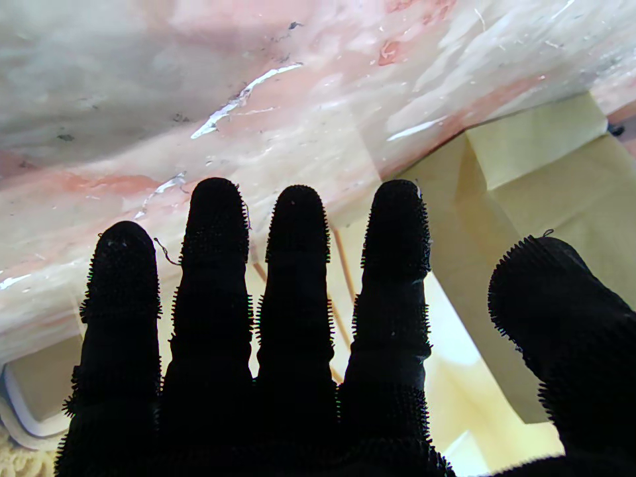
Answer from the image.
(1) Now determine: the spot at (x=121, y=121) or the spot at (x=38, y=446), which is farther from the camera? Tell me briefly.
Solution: The spot at (x=38, y=446).
